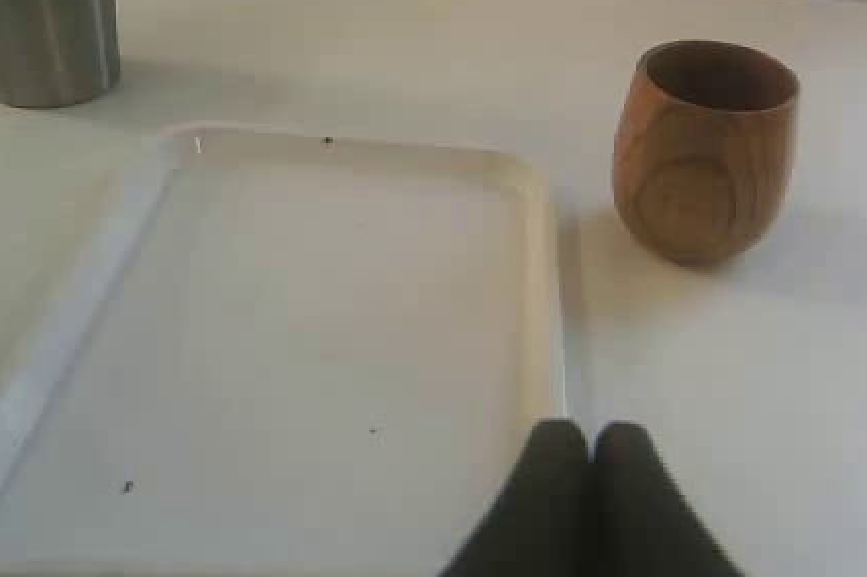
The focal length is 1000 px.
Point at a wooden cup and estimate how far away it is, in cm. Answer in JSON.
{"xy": [706, 131], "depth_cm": 39.2}
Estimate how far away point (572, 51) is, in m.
0.60
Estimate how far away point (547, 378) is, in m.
0.36
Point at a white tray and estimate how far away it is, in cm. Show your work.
Location: (288, 370)
Edge pixels: (19, 348), (559, 363)
Size in pixels = √((559 − 19)² + (363 − 348)²) = 540 px
Actual size ≈ 18.2 cm
Distance = focal length × actual size / size in pixels = 1000 × 18.2 / 540 = 33.7 cm
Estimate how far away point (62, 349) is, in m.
0.35
